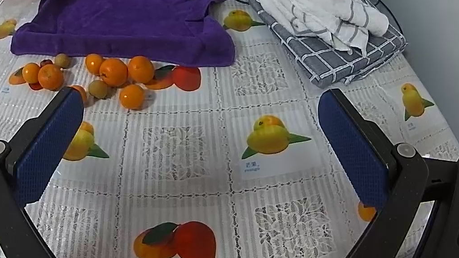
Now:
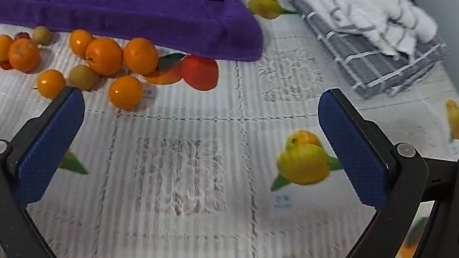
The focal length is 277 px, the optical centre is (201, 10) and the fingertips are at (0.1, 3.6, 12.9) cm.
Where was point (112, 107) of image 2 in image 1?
[123, 108]
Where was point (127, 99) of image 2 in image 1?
[133, 101]
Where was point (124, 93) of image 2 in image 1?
[130, 97]
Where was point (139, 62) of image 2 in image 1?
[140, 74]
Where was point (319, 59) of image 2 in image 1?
[282, 59]
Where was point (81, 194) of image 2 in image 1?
[104, 173]
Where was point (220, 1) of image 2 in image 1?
[200, 21]
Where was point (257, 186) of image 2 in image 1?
[232, 156]
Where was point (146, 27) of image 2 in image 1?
[143, 47]
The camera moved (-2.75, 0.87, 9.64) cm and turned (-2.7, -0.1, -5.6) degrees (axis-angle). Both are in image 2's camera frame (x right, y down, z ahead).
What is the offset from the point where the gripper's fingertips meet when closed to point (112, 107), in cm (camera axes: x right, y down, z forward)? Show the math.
Match in image 1: (123, 108)
Lens distortion: too large to triangulate
Estimated depth ≈ 25.7 cm
Right of the camera ≈ -8.9 cm
Down from the camera ≈ 9.7 cm
From the fingertips = (right, down, depth) - fingertips = (-8.9, 9.7, 25.7) - (0.1, 3.6, 12.9) = (-9.0, 6.1, 12.8) cm
If I closed now, would that point be between the fingertips? no
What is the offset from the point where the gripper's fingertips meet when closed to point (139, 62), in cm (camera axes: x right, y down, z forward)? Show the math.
Match in image 1: (140, 74)
Lens distortion: small
Corrected for the turn = (140, 74) rotated by (2.7, 0.1, 5.6) degrees = (136, 54)
Disparity in y = 54 - 62 = -8 px, too small to triangulate
Estimated depth ≈ 27.6 cm
Right of the camera ≈ -6.3 cm
Down from the camera ≈ 5.3 cm
From the fingertips = (right, down, depth) - fingertips = (-6.3, 5.3, 27.6) - (0.1, 3.6, 12.9) = (-6.4, 1.7, 14.7) cm
If I closed now, would that point be between the fingertips? no
